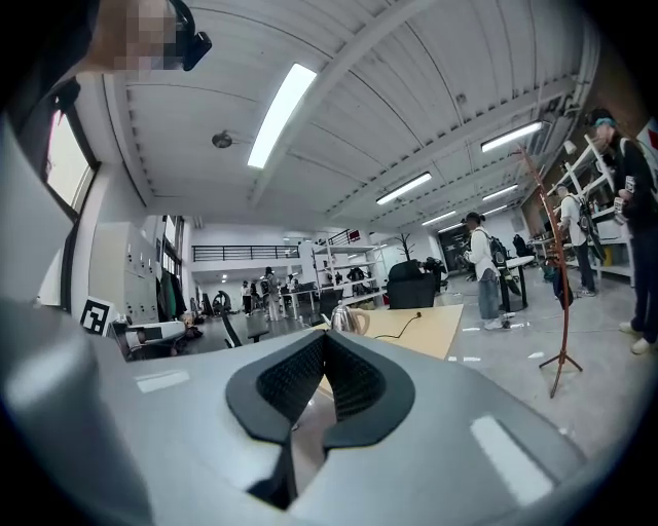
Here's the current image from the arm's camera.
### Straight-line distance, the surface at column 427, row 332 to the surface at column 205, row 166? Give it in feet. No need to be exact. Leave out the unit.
7

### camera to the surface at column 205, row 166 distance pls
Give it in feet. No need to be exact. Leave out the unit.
4

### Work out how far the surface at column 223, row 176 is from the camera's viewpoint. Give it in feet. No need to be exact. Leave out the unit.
5

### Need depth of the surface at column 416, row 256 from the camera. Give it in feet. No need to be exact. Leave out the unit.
12

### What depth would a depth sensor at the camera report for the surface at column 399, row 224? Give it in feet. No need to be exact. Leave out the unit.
12

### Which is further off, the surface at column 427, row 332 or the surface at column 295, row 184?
surface at column 295, row 184

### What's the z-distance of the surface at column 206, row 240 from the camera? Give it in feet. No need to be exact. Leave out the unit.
13

